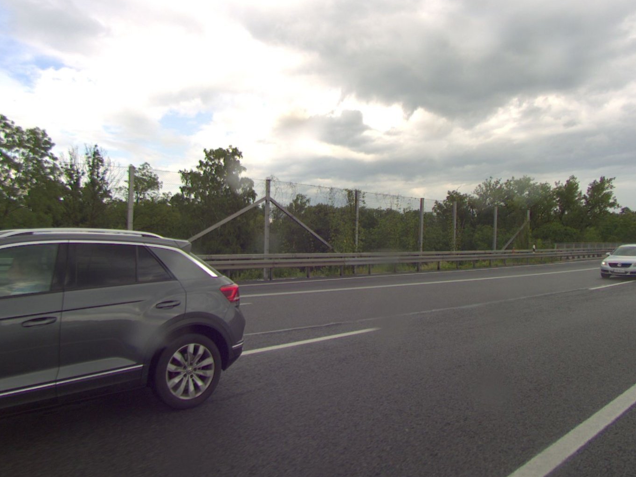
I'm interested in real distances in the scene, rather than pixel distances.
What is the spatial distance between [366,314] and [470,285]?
7.53m

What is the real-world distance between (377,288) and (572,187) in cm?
7623

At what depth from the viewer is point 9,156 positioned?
144 feet

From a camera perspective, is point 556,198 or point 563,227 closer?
point 563,227

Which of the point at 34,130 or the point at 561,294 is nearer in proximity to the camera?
the point at 561,294

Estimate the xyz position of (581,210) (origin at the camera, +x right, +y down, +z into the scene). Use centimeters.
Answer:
(4163, -422, 7588)

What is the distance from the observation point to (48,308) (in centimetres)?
330

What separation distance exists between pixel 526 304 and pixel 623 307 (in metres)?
1.92

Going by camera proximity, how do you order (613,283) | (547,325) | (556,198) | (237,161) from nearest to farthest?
(547,325)
(613,283)
(237,161)
(556,198)

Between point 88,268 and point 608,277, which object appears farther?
point 608,277

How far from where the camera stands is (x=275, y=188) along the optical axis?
68.1ft

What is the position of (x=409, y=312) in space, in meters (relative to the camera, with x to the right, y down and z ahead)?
(1.83, 1.43, 9.45)

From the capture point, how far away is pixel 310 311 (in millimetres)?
9660

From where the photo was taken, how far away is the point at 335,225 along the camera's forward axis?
23.4 meters

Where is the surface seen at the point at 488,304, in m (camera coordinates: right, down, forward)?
(3.95, 1.48, 10.97)

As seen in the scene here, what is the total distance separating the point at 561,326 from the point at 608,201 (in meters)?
85.0

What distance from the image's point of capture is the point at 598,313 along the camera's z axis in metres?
9.97

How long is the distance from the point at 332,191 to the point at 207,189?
36.0 metres

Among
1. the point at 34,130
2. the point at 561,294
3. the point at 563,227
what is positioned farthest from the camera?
the point at 563,227

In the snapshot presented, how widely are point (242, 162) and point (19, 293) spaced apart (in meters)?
52.6

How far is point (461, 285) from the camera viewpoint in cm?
1534

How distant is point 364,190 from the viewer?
24993 millimetres

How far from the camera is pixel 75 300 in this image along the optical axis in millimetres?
3414
